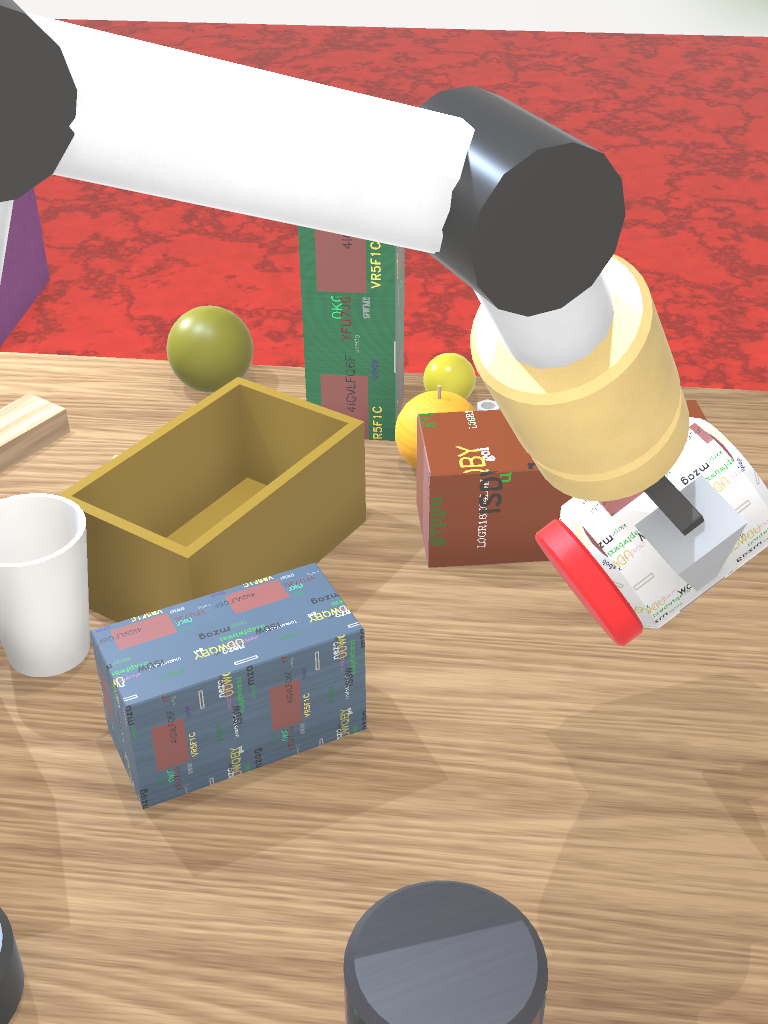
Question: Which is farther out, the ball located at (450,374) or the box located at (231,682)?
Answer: ball

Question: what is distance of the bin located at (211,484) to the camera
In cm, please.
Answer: 86.2

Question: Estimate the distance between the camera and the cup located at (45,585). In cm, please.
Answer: 69.1

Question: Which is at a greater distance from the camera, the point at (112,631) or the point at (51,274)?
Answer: point at (51,274)

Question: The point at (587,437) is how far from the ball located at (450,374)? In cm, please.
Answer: 48.2

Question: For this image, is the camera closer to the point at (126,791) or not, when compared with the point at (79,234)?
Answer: yes

